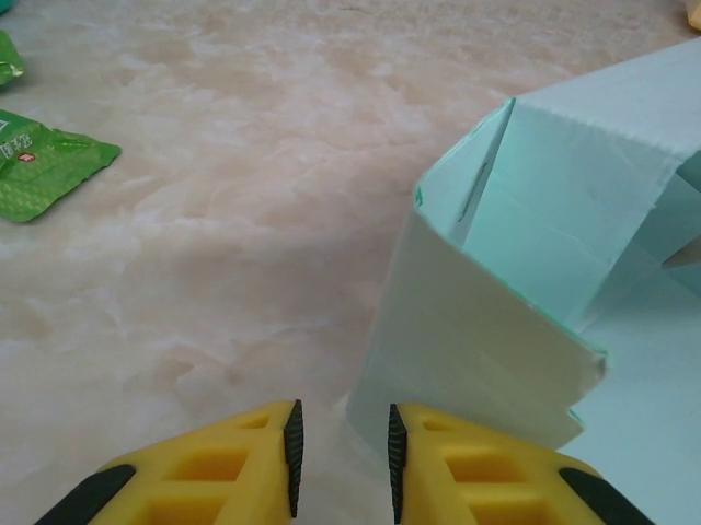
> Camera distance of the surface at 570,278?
It's about 10.5cm away.
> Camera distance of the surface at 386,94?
It's about 29.8cm away.
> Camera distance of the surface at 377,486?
It's about 14.2cm away.
